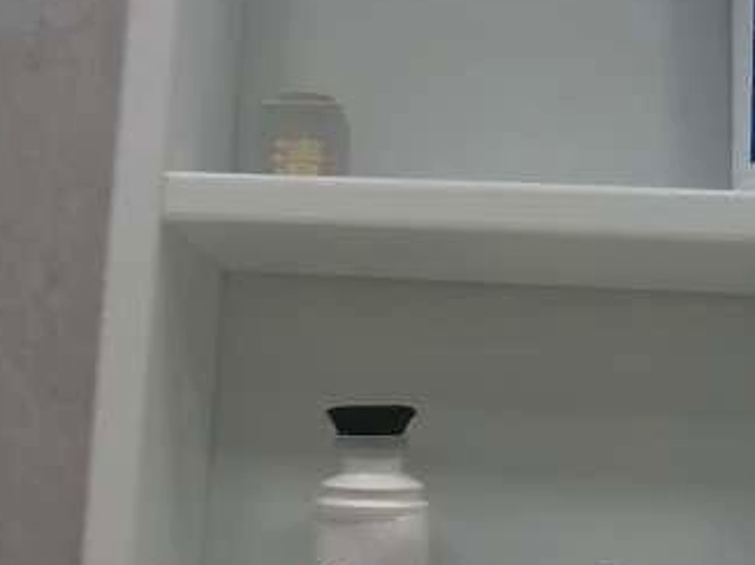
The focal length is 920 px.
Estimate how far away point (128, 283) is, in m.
0.307
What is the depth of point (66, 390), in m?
0.412
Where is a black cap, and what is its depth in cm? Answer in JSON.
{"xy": [371, 420], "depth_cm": 33.3}
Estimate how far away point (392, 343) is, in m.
0.393
